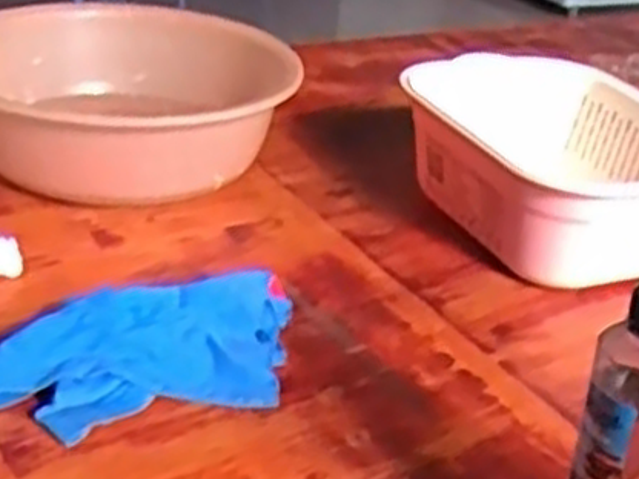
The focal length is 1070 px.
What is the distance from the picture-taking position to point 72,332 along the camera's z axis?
0.738 m

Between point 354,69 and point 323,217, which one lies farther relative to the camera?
point 354,69

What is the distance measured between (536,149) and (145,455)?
0.573m

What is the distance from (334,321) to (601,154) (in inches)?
14.81

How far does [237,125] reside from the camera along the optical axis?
37.61 inches

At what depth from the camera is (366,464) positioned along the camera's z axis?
67.7cm

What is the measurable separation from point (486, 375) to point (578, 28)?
1.078 meters

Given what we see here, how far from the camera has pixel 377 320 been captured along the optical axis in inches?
32.92

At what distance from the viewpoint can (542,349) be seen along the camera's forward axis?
81.7cm

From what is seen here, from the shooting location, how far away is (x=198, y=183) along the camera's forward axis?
3.240ft

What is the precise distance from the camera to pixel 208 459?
67.2cm

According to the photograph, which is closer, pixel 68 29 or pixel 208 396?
pixel 208 396

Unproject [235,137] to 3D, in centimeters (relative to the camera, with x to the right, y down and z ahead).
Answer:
(-7.4, -9.1, 96.8)

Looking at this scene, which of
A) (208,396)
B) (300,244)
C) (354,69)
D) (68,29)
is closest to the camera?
(208,396)

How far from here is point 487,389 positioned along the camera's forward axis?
29.90 inches

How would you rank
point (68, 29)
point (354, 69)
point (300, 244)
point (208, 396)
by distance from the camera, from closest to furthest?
point (208, 396), point (300, 244), point (68, 29), point (354, 69)

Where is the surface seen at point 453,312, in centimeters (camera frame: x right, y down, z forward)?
(10.8, 5.9, 85.7)

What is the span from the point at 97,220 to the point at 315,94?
1.341 feet

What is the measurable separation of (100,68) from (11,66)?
3.73 inches

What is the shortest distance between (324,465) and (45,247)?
350 millimetres

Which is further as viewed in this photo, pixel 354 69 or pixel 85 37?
pixel 354 69

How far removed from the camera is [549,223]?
841mm

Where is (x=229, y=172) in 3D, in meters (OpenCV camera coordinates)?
(-0.082, -0.061, 0.999)
